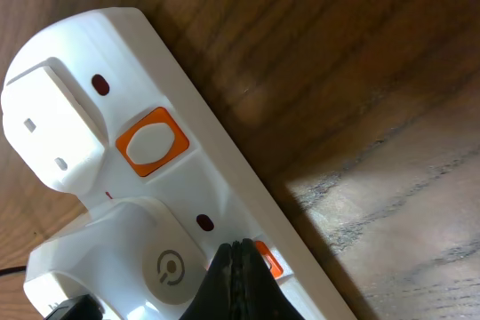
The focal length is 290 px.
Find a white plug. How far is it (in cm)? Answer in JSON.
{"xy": [52, 134], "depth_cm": 10.1}
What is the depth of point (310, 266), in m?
0.11
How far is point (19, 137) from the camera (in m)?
0.11
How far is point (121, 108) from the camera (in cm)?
9.0
